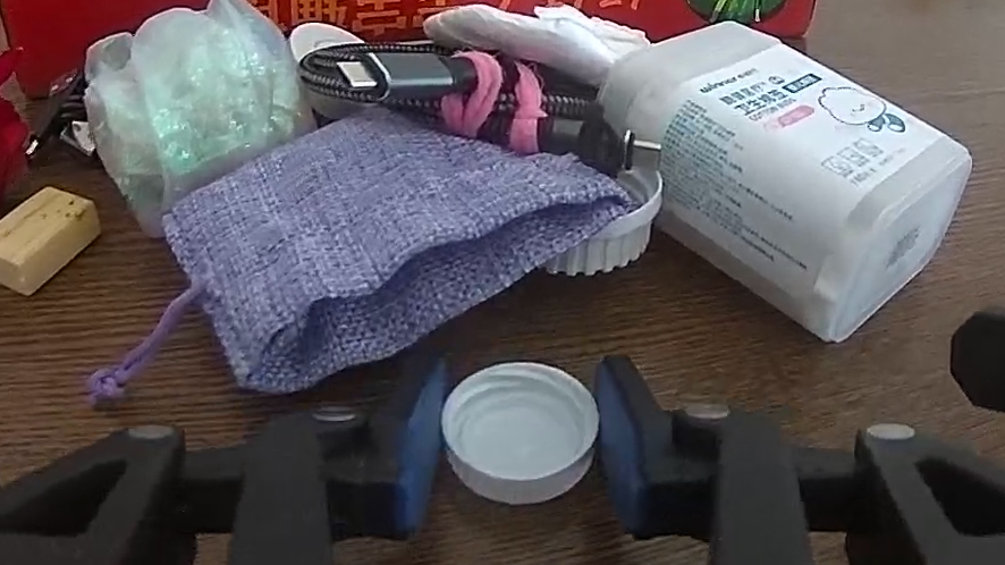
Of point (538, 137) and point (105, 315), point (105, 315) is lower.
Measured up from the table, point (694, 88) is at 1.8 inches.
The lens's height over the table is 5.3 inches.
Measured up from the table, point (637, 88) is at 1.6 inches.
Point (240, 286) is 1.0 inches above the table.
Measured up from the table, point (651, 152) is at 1.3 inches.
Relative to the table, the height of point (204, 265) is 0.9 inches.
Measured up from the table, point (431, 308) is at 0.9 inches.
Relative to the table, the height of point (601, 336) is 0.0 inches.
